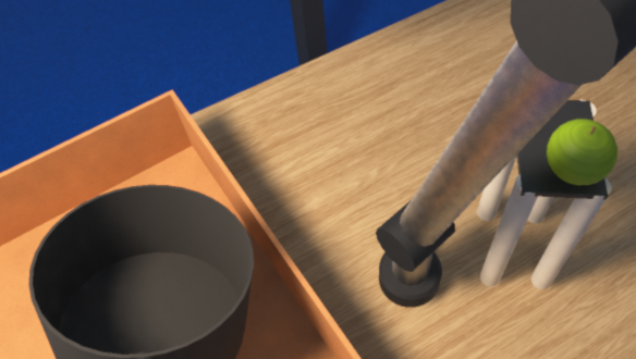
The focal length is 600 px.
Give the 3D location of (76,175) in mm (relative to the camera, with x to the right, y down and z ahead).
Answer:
(-320, -5, 822)

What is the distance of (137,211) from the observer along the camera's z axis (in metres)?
0.670

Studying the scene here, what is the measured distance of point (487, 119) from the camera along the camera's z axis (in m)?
0.386

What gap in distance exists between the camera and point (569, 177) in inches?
21.04

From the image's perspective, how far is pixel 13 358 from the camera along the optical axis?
75.3cm

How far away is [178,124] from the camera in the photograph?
33.77 inches

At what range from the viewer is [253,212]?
70.0 centimetres

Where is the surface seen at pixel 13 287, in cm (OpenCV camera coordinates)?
(-39.1, 13.9, 80.4)

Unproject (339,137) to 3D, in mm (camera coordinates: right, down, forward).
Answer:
(33, -63, 899)

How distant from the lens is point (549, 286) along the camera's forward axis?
0.746 metres

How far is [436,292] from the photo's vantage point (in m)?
0.741

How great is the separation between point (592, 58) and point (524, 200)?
1.041 ft

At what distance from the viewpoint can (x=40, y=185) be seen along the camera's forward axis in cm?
80.0
